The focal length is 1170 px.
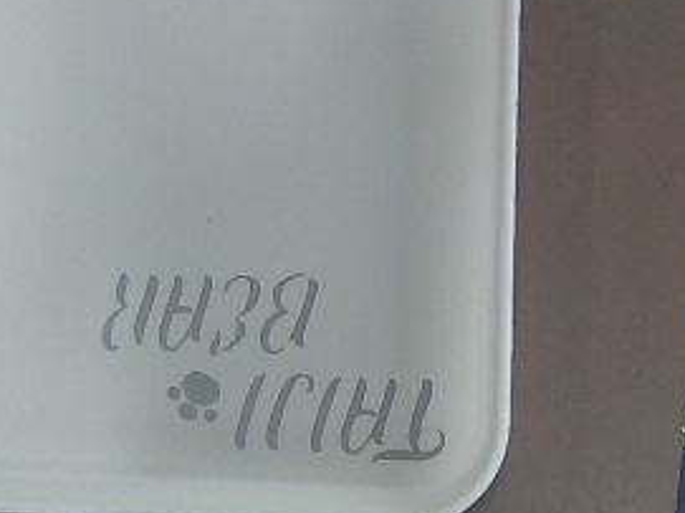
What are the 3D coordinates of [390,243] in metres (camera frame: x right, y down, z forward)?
(0.014, -0.004, 0.349)

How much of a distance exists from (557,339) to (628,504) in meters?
0.05

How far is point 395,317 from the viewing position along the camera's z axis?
350 millimetres

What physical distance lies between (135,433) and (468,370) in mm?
105

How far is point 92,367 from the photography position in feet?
1.21

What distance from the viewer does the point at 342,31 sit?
0.34 m

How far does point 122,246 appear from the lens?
1.193 feet

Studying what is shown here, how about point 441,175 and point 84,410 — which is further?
point 84,410

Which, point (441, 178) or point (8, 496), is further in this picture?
point (8, 496)

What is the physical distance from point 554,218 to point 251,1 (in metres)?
0.11

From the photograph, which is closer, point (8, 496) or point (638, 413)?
point (638, 413)

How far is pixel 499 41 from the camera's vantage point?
0.34m

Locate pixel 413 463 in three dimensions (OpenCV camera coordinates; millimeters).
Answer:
(21, 63, 353)

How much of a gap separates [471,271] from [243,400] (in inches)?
3.15

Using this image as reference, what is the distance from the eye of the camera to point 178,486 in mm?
366

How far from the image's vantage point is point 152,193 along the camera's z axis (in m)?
0.36

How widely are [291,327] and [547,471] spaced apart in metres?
0.09

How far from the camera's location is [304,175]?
35.2 centimetres

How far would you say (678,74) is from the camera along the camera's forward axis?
329 millimetres

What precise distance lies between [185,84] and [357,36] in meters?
0.05

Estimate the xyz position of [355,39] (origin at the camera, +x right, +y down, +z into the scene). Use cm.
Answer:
(0.4, -6.4, 34.5)
